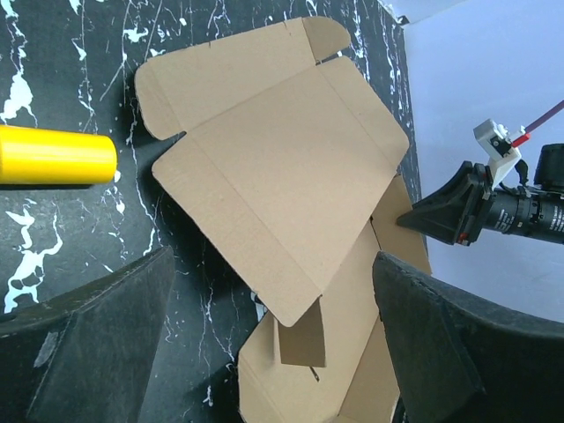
> How far forward along the gripper's axis does the box near 280,167 sit relative to the gripper's fingertips?
roughly 0.148 m
> What side-to-side motion aligns the claw with the box near 280,167?
right: 0.005 m
> How far do I shift left or right to line up with the yellow cylinder?
left: 0.124 m
> From the camera, how far is the yellow cylinder?
roughly 0.178 m
